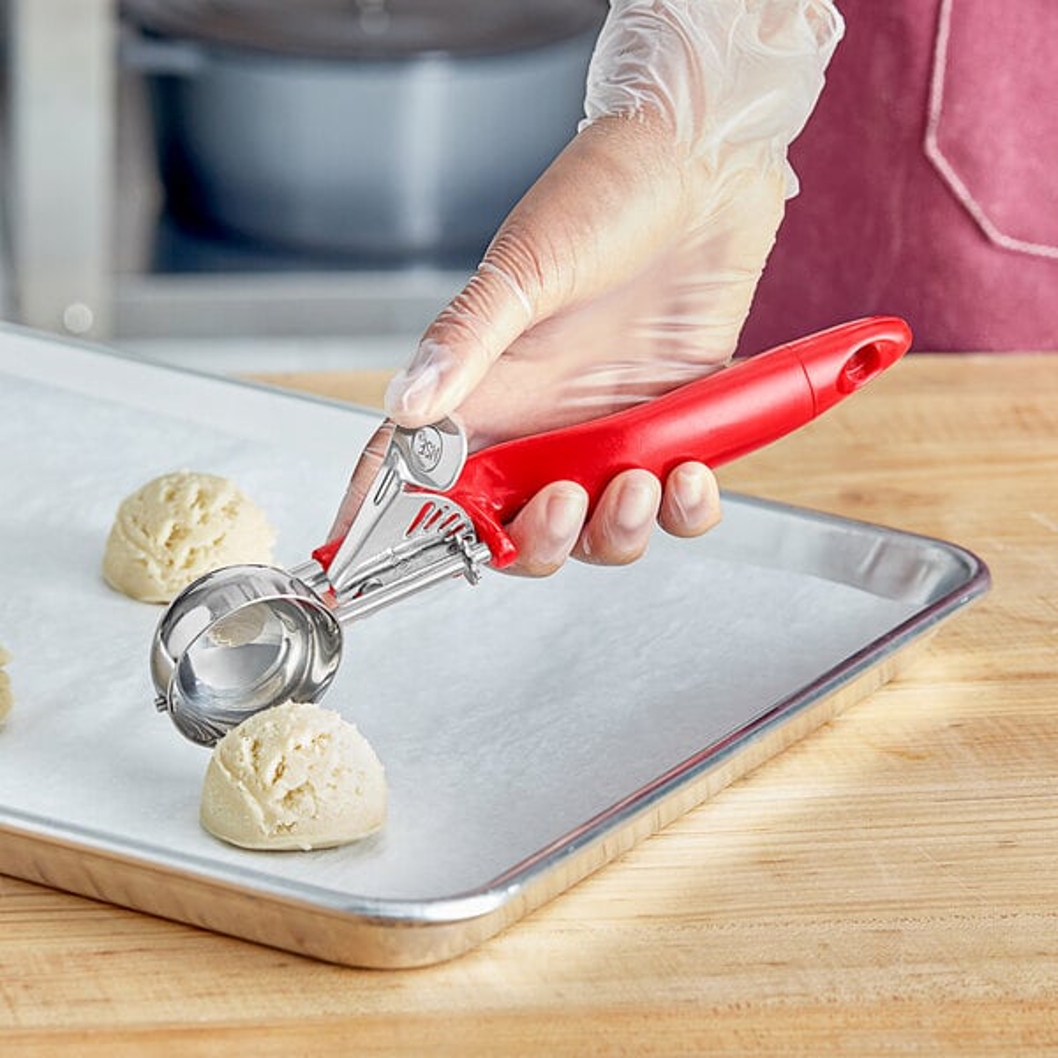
Query: Work out how long the ice cream scoop is. Report lengths in mm.
Result: The overall length of the ice cream scoop works out to 211 millimeters.
Query: Find the true width of the cookie dough ball located at (x=293, y=782). Report lengths in mm.
Result: The span of the cookie dough ball located at (x=293, y=782) from edge to edge is 44 millimeters.
Query: Tell me the distance between the camera and the ice cream scoop. Report lengths in mm.
Result: The ice cream scoop appears at a camera distance of 835 millimeters.
